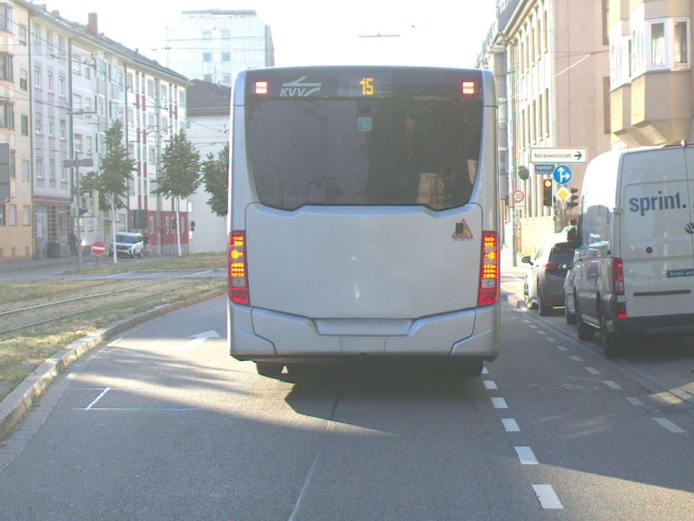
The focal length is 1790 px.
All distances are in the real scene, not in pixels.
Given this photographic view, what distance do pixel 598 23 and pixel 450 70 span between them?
5684cm

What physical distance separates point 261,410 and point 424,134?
2.86m

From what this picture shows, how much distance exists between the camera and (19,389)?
17085 millimetres

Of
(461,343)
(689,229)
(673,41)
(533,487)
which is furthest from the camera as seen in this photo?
(673,41)

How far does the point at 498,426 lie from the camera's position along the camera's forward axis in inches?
582

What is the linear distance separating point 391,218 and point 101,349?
824 centimetres

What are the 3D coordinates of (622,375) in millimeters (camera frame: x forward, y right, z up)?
(19910, 3063, -1275)

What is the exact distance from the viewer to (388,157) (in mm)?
16089

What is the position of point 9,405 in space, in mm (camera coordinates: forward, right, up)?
(15064, -2833, -1206)

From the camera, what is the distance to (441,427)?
1460 cm

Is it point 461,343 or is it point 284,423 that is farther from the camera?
point 461,343

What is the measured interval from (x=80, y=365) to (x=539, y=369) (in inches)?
209

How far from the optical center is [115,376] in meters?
19.5

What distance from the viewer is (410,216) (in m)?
16.1

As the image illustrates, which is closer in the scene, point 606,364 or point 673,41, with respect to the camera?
point 606,364

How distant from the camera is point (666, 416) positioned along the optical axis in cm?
1550

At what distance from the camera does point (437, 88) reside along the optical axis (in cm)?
1609

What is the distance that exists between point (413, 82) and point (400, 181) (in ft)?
2.94

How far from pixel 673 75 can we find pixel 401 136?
27391 millimetres

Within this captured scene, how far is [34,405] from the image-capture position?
1519 centimetres

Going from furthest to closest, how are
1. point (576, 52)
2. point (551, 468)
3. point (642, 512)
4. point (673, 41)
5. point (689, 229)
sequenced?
1. point (576, 52)
2. point (673, 41)
3. point (689, 229)
4. point (551, 468)
5. point (642, 512)

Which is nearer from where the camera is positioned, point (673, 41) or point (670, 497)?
point (670, 497)

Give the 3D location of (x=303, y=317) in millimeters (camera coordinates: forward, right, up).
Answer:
(16154, -391, -507)
